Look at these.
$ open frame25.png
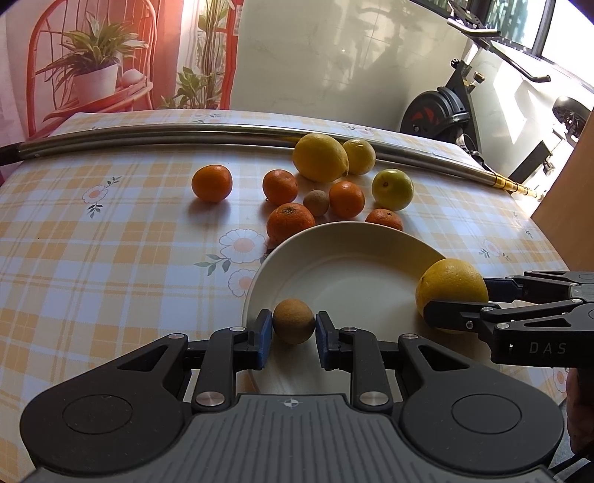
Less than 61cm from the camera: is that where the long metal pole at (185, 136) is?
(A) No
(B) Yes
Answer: (B) Yes
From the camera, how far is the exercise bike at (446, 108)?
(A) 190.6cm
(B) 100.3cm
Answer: (B) 100.3cm
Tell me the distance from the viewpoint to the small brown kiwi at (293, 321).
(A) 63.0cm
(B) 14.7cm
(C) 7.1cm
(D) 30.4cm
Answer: (B) 14.7cm
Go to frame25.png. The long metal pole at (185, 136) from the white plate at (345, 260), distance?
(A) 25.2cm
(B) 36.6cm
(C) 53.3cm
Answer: (A) 25.2cm
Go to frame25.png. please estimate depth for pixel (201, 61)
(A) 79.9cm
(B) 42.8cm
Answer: (A) 79.9cm
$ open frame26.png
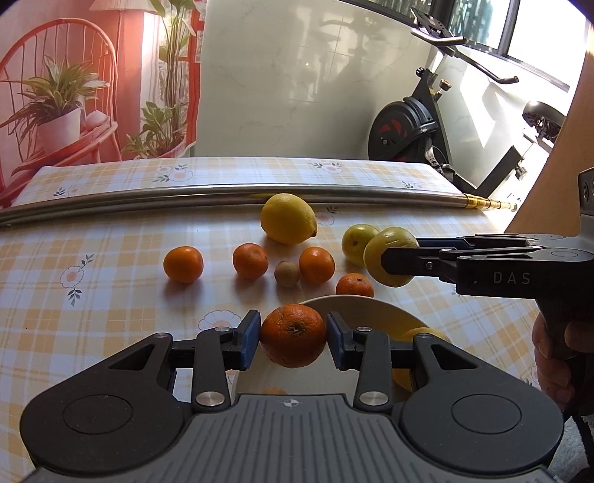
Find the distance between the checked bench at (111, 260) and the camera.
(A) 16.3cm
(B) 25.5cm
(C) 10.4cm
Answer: (B) 25.5cm
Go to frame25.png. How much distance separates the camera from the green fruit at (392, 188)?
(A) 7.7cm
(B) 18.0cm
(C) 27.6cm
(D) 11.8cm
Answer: (C) 27.6cm
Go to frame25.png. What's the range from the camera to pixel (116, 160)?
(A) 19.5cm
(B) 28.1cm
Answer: (B) 28.1cm
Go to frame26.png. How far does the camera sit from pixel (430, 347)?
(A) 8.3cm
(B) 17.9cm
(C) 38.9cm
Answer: (A) 8.3cm
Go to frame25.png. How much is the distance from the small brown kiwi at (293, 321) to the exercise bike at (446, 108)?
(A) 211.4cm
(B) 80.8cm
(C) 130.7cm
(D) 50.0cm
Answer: (C) 130.7cm
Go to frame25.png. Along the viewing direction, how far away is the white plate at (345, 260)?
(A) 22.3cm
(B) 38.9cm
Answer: (A) 22.3cm
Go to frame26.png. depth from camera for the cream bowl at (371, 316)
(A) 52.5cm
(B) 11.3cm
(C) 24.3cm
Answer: (C) 24.3cm
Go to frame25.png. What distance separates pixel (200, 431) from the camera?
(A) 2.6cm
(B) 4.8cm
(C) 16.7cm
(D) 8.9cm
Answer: (B) 4.8cm
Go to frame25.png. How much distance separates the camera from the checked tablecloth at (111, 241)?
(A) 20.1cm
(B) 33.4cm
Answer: (A) 20.1cm
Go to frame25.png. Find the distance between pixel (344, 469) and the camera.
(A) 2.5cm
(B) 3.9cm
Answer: (B) 3.9cm
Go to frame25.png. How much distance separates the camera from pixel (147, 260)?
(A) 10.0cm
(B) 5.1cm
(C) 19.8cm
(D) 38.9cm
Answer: (C) 19.8cm
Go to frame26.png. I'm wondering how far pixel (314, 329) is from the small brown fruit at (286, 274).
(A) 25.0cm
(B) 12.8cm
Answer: (B) 12.8cm
